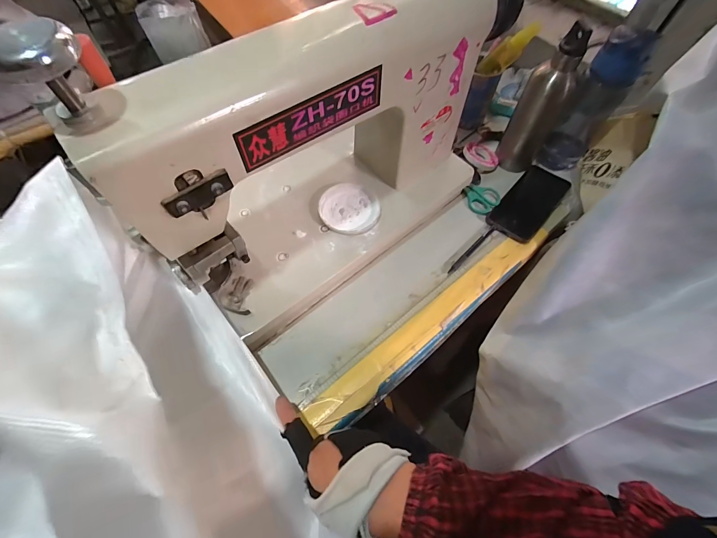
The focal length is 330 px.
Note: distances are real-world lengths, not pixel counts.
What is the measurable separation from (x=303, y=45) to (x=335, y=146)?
272 millimetres

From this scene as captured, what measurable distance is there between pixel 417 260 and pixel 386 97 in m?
0.248

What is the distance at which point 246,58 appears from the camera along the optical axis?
28.9 cm

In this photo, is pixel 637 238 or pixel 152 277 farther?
pixel 637 238

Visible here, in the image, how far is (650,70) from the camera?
23.15 inches

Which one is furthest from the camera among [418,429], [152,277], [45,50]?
[418,429]

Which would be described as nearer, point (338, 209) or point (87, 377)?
point (87, 377)

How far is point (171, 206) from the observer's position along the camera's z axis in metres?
0.288

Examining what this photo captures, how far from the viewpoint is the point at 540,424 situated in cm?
58.5

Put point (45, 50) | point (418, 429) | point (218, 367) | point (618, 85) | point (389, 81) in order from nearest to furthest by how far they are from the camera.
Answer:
1. point (45, 50)
2. point (389, 81)
3. point (218, 367)
4. point (618, 85)
5. point (418, 429)

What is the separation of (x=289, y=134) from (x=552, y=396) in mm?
576

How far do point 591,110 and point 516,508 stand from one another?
60.7cm

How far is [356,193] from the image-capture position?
52.4 cm

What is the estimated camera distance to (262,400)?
378 mm

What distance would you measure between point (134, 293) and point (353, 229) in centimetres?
29.7

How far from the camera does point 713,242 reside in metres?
0.491

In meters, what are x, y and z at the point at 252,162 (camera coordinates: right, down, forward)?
(-0.100, -0.100, 0.313)

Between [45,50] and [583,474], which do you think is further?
[583,474]

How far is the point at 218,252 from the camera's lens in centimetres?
39.3

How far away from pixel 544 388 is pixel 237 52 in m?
0.643

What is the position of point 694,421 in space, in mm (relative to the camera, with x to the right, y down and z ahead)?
(507, 230, 504)

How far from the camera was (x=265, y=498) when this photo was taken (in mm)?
317

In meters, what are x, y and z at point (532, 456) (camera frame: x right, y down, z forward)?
(0.327, 0.352, 0.627)
